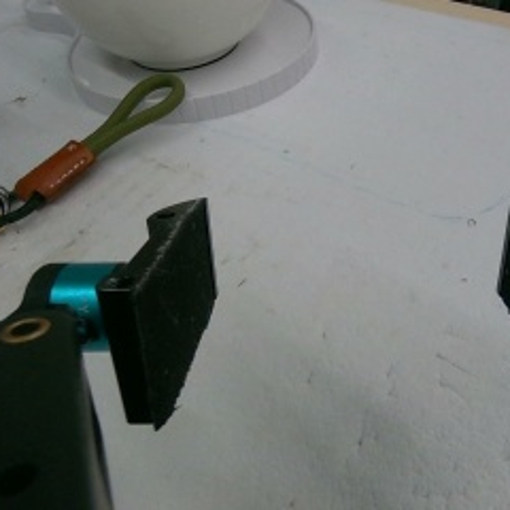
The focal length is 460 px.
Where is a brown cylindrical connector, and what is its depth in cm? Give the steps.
Position in the image: (60, 171)
Endpoints: (25, 198), (89, 149)
Size in pixels = sqrt((89 - 25)^2 + (198 - 149)^2) = 81 px
Actual size ≈ 3.8 cm
Distance from the camera = focal length * actual size / size in pixels = 460 * 3.8 / 81 = 21.6 cm
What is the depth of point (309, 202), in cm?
22.2
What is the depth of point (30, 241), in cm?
21.4
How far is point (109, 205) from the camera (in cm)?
22.8
